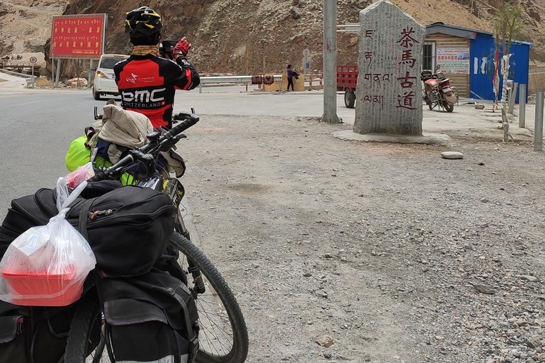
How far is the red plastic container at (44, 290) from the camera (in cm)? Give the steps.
Edge pixels: (0, 289), (82, 291)
Real span ≈ 24.3 cm
Apparent span = √((82 − 0)² + (291 − 289)²) = 82 px
Focal length ≈ 630 px
Distance from the camera = focal length × real span ÷ apparent span = 630 × 24.3 ÷ 82 = 186.7 cm
